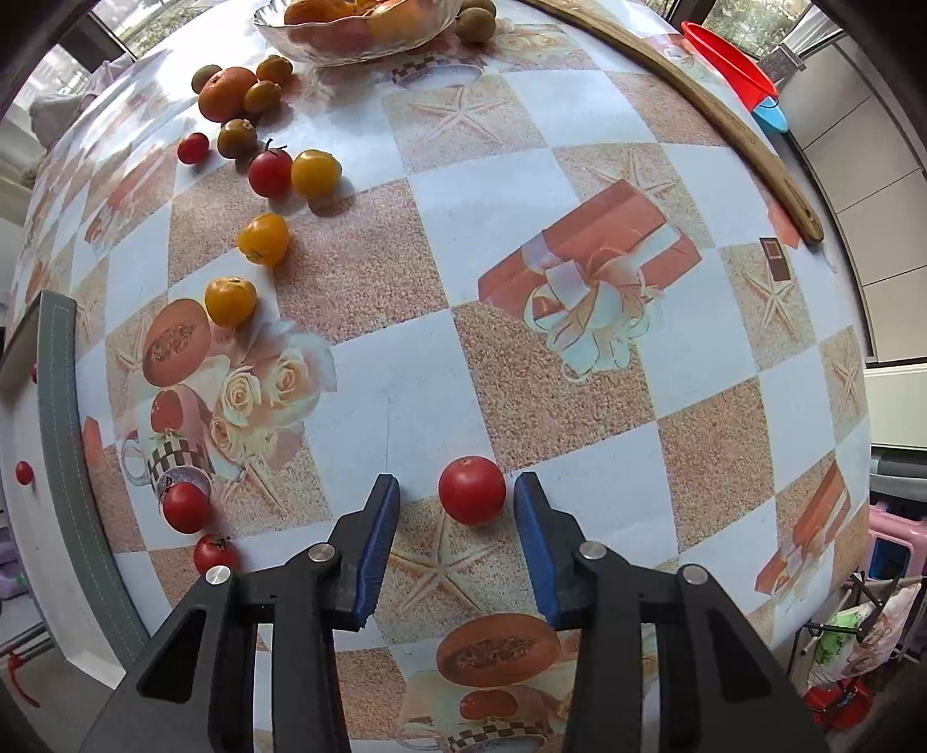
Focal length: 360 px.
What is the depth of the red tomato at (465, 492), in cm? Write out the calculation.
Physical span ≈ 2.2 cm
Edge pixels: (438, 497), (505, 485)
Span in the image = √((505 − 438)² + (497 − 485)²) = 68 px
Depth = focal length × physical span ÷ span in the image = 360 × 2.2 ÷ 68 = 11.6 cm
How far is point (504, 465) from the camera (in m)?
0.13
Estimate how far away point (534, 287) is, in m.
0.13
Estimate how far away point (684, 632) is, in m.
0.05
